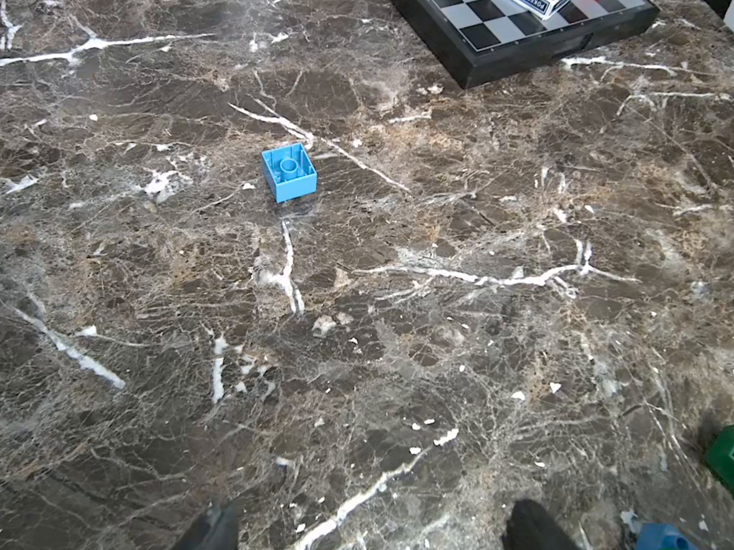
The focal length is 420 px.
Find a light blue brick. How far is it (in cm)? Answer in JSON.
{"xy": [289, 173], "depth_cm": 31.1}
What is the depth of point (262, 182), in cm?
32.9
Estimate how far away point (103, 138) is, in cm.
32.6
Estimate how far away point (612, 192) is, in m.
0.381
